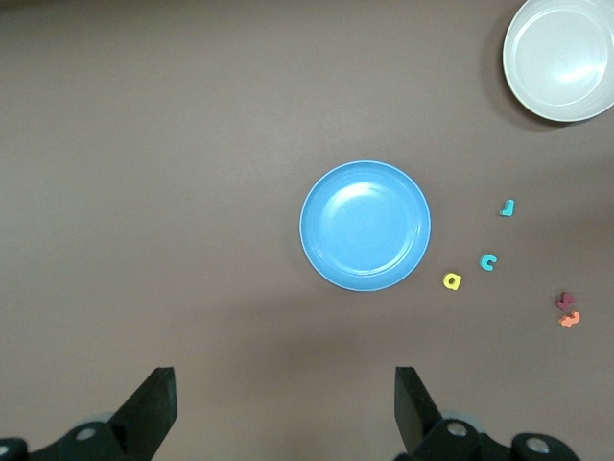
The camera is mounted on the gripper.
(1) In order to align with the blue plate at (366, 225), should the arm translate left or right?
Solution: right
(2) Tool tip moves 750mm along its heading. Still short of the blue plate afterwards? (yes/no)
Solution: no
